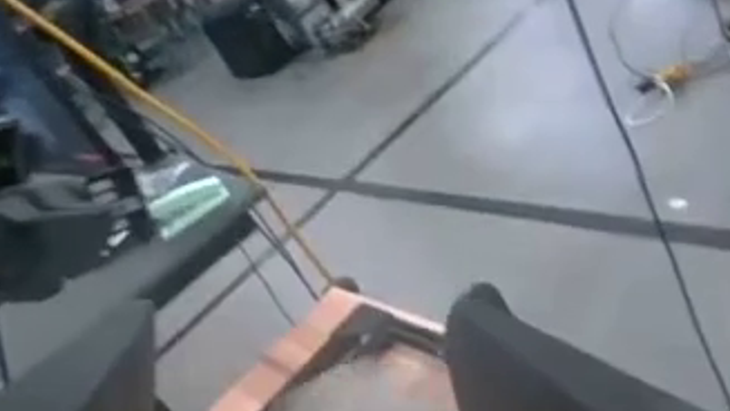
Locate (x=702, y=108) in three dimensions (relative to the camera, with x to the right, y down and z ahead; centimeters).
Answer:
(108.6, -31.9, 258.3)

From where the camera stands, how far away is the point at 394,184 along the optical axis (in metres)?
3.191

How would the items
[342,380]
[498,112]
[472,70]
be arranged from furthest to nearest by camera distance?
[472,70] > [498,112] > [342,380]

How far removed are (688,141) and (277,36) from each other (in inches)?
139.04

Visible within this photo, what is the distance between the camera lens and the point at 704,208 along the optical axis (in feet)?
7.209

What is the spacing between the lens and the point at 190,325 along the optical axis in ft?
9.861

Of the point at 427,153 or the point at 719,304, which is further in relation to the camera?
the point at 427,153

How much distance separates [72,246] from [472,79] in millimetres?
3396

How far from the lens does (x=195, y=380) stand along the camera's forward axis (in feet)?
8.728

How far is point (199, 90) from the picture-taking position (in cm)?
586.4

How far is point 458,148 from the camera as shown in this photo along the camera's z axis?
3.178 meters

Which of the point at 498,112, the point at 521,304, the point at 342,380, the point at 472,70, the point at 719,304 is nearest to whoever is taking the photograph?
the point at 342,380

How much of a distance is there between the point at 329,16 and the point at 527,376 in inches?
209.10

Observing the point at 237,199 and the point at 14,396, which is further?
the point at 237,199

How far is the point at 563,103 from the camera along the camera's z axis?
3.045 meters

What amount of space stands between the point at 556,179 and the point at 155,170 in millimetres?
1764

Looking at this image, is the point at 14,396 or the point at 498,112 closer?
the point at 14,396

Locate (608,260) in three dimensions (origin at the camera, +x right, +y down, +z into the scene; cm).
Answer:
(67.7, 15.6, 220.5)

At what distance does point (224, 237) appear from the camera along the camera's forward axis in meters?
1.067

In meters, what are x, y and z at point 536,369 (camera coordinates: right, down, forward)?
(0.019, 0.019, 0.087)

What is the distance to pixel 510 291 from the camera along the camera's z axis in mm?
2286

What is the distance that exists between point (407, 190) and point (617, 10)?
50.66 inches

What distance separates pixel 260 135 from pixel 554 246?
254.9 cm
